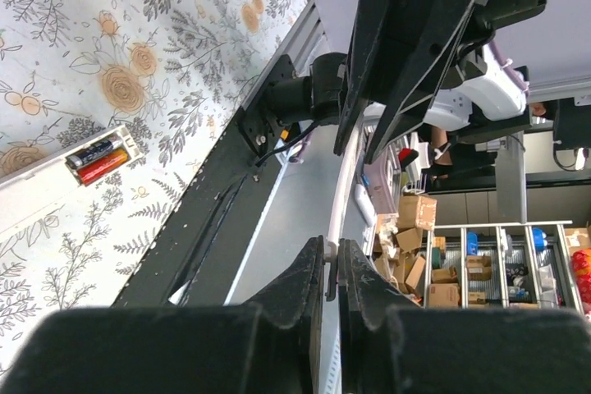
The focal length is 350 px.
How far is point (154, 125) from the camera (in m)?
0.342
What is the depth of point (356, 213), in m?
0.871
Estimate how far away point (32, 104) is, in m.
0.247
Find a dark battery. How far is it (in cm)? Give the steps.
Location: (109, 144)
Edge pixels: (69, 164), (121, 139)
Apparent size = √((121 − 69)² + (164 − 139)²) = 58 px
Physical size ≈ 4.4 cm
Depth = focal length × physical size / apparent size = 350 × 4.4 / 58 = 26.6 cm
